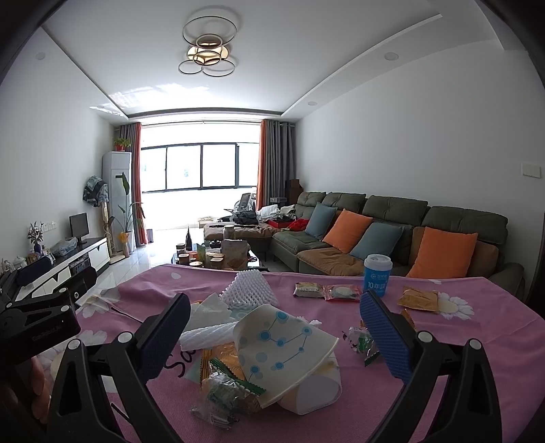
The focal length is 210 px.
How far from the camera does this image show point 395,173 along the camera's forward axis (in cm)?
164.1

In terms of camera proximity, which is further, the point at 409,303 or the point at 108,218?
the point at 108,218

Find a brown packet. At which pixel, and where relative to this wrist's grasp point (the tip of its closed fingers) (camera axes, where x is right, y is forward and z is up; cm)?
(419, 300), offset (25.5, 16.4, -7.8)

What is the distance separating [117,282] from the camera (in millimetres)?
1819

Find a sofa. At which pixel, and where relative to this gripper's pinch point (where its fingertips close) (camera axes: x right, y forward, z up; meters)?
(415,243), offset (0.950, 1.050, -0.015)

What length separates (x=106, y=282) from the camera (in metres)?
1.764

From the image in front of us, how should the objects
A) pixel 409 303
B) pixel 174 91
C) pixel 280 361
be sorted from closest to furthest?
pixel 280 361 → pixel 409 303 → pixel 174 91

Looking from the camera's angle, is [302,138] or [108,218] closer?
[108,218]

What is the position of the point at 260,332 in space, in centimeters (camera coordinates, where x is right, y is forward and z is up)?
(-1.1, 16.2, -8.1)

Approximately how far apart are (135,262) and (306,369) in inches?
120.76

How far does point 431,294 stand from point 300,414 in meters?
0.341

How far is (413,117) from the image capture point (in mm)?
1322

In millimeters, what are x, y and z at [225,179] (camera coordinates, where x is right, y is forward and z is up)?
(-1092, 4451, 1253)

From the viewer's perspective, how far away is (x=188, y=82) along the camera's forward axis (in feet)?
6.389

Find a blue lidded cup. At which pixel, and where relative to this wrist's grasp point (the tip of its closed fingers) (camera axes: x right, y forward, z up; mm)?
(376, 274), offset (185, 215, -34)

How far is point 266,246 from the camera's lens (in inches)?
99.11

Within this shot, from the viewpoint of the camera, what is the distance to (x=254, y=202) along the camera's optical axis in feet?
12.555

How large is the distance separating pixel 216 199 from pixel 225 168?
0.736m

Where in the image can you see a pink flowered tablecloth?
(454, 327)

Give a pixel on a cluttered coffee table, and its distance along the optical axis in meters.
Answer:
(215, 256), 1.177 meters

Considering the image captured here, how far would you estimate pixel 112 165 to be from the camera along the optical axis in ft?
7.799

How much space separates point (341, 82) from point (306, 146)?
1.370 metres
